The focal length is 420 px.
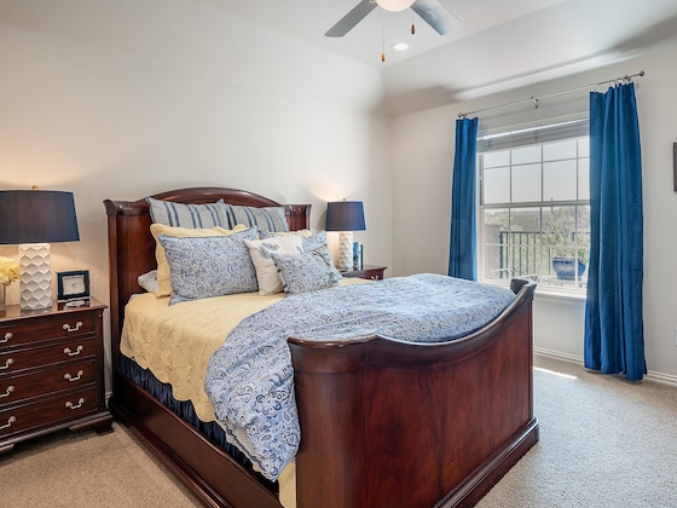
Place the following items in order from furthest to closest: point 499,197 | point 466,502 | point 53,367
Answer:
point 499,197 → point 53,367 → point 466,502

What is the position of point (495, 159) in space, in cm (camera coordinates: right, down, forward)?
(160, -97, 425)

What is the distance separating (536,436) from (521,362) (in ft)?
1.52

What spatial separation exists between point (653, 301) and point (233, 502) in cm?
327

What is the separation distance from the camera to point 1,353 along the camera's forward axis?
2.18 meters

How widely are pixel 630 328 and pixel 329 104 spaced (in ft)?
11.0

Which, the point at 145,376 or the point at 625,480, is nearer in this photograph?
the point at 625,480

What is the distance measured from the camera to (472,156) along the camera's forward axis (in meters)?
4.14

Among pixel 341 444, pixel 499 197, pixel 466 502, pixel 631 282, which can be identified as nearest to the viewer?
pixel 341 444

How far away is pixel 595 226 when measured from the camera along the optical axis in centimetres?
334

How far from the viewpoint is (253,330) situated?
65.5 inches

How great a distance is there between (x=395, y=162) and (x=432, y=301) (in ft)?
10.6

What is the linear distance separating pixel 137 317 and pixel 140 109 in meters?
1.59

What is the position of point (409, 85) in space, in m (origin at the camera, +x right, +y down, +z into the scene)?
(0.73, -1.75, 4.32)

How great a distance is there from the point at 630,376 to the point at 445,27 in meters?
2.87

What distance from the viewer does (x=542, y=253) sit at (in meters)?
3.96

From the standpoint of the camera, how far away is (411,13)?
3.09 m

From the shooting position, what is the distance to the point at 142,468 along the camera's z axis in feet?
7.12

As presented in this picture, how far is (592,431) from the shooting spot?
2.45 metres

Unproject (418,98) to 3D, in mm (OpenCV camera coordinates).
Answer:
(863, -1670, 4465)

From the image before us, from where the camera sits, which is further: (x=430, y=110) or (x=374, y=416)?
(x=430, y=110)

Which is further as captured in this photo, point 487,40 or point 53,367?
point 487,40

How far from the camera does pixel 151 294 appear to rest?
2.73m
